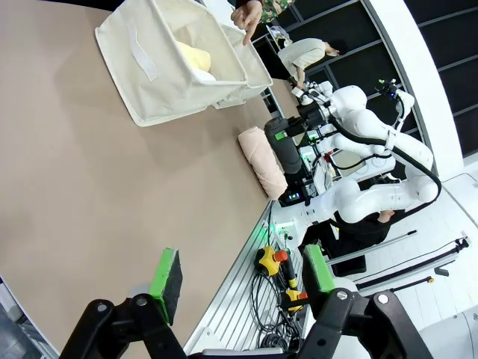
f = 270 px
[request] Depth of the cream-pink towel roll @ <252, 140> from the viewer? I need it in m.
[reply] ~0.744 metres
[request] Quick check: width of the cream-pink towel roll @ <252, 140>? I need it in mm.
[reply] ~71 millimetres
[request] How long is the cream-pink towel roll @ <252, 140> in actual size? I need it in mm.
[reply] ~206 millimetres
